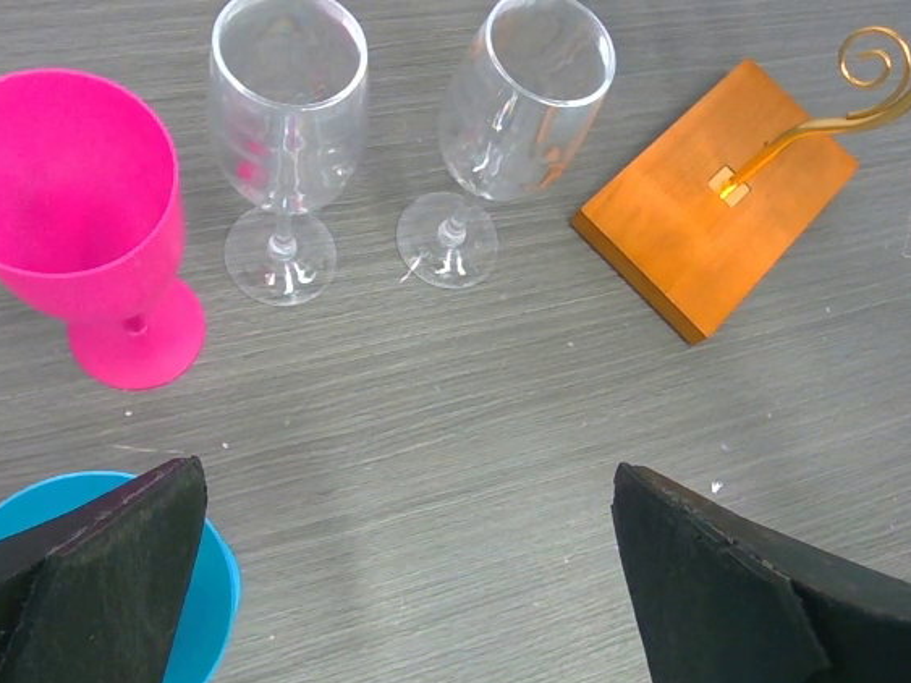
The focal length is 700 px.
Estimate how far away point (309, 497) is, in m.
0.395
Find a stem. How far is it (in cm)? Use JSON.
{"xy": [283, 246], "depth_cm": 42.4}
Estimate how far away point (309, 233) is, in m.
0.438
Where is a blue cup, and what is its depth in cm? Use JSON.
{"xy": [193, 659], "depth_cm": 33.6}
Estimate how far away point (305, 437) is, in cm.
40.4
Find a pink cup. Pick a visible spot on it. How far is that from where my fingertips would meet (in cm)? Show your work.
Where the fingertips would meet: pixel (403, 476), depth ≈ 14.9 cm
Pink cup: pixel (49, 162), depth ≈ 28.6 cm
Forward = object depth − fingertip depth = 28.6 − 14.9 = 13.7 cm
Right of the fingertips ≈ -14.9 cm
Down from the fingertips ≈ -11.2 cm
Distance = √(forward² + right² + down²) = √(13.7² + (-14.9)² + (-11.2)²) = 23.1 cm
